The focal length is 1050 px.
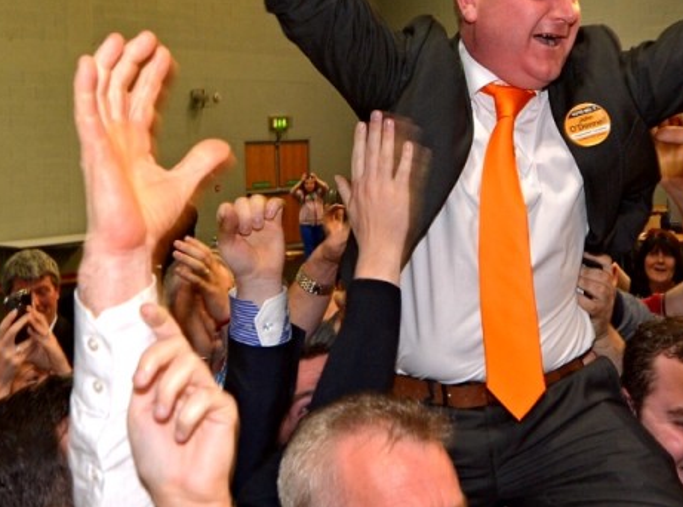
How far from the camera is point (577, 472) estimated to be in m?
2.19

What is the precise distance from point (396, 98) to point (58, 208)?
11.5m

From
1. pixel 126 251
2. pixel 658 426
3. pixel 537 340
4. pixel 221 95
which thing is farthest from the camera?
pixel 221 95

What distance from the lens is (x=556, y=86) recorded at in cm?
242

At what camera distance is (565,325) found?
2403 mm

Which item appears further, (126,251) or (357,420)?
(357,420)

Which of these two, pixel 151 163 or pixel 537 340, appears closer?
pixel 151 163

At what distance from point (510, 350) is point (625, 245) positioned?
462mm

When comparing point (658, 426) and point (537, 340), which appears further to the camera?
point (658, 426)

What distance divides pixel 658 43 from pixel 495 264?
688mm

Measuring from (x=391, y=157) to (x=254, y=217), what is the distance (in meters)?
0.45

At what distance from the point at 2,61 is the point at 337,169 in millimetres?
5767

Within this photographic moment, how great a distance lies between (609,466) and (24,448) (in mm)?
1146

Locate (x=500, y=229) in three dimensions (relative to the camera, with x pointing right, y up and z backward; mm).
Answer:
(347, 54, -2267)

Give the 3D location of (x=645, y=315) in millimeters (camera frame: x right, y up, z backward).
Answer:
(1190, -241, -4043)

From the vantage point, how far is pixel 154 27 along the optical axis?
46.9ft

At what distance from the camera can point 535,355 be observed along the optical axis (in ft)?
7.37

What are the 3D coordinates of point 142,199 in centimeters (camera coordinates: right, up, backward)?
(-28, 8, -153)

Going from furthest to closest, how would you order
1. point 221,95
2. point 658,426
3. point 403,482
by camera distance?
point 221,95 → point 658,426 → point 403,482

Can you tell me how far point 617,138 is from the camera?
7.69 ft

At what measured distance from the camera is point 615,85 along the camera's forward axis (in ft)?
7.79

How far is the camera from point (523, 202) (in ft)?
7.50

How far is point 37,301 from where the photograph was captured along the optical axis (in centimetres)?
549
